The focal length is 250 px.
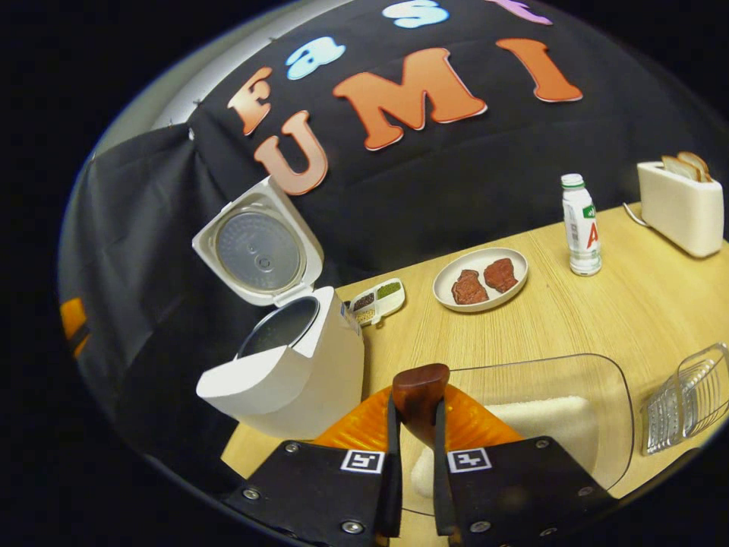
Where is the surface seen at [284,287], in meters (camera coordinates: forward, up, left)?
(0.493, -0.032, 0.171)

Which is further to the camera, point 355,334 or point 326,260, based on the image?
point 326,260

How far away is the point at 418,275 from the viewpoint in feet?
2.176

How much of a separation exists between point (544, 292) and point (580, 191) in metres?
0.210

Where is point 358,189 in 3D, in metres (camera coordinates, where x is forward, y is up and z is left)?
(0.744, 0.306, 0.028)

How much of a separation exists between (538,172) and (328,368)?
0.730 m

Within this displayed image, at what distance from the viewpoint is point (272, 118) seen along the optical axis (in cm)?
66.1

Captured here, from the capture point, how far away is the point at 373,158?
0.659m

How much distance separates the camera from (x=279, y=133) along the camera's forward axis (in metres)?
0.695

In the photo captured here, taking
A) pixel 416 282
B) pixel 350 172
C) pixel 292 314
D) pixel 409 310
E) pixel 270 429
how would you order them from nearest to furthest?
pixel 270 429, pixel 292 314, pixel 409 310, pixel 416 282, pixel 350 172

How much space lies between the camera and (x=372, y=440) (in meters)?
0.080

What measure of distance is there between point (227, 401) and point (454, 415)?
28.0cm

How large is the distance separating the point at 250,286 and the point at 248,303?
505mm

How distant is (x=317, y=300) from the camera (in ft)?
1.340

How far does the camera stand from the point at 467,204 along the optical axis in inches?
25.43

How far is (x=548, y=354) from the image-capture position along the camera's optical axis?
23.4 centimetres

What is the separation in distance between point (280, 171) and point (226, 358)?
0.793m

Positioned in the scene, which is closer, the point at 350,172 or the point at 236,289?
the point at 236,289

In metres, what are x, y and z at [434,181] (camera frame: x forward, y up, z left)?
(0.640, 0.306, -0.193)

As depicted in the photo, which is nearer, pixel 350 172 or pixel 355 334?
pixel 355 334

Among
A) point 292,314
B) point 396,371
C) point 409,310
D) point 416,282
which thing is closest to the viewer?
point 396,371

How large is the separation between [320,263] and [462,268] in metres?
0.324

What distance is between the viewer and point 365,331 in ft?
1.790
